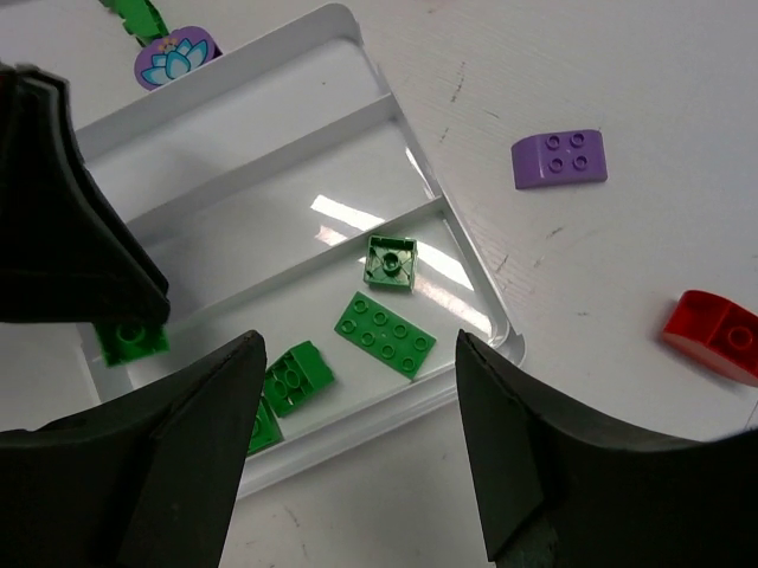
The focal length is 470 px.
(1) How far away from the fingertips is the red lego located at (708,328)?
1. 0.24 metres
2. 0.15 metres
Solution: 1
(2) On which side, left or right, of the fingers is the small purple lego located at (557,159)?
1. right
2. left
Solution: 1
(3) Tell me the along-axis distance from the gripper's tips to the small purple lego located at (557,159).
1. 0.19 metres
2. 0.09 metres
Solution: 1
(4) Estimate how much forward motion is left before the fingertips come level with the tray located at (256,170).
1. 0.14 metres
2. 0.30 metres
3. 0.20 metres
Solution: 3
